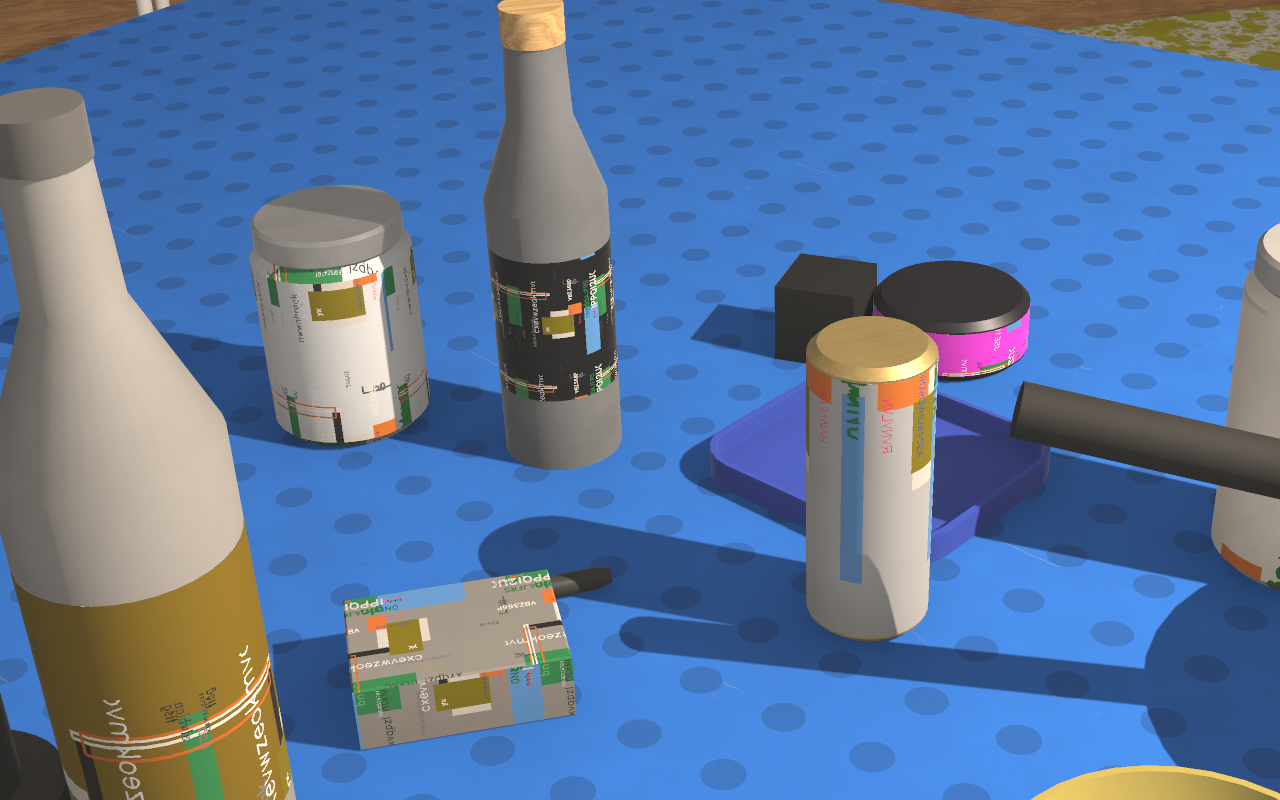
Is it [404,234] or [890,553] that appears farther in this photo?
[404,234]

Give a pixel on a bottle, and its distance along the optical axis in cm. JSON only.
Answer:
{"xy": [550, 257], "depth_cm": 84.4}

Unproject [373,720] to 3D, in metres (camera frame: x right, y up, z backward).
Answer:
(-0.107, -0.128, -0.716)

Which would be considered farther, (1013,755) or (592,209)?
(592,209)

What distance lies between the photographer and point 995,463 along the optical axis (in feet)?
2.898

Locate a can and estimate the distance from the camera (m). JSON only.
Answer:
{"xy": [869, 475], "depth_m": 0.723}

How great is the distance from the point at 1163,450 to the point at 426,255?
0.592 metres

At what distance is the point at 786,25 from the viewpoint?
150.0 centimetres

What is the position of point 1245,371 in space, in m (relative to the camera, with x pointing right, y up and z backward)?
(0.256, 0.012, -0.757)

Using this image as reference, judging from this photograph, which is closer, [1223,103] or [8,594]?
[8,594]

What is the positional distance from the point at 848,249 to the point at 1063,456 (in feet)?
0.870

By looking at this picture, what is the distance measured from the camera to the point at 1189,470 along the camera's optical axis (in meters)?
0.655

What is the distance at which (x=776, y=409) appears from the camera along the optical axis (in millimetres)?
926

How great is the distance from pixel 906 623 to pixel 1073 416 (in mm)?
148

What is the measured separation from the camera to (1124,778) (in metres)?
0.633

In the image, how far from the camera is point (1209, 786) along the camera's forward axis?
2.065 feet

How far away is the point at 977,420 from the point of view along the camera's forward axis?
0.910m

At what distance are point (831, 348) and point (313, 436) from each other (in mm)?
323

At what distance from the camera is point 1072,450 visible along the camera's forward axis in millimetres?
664
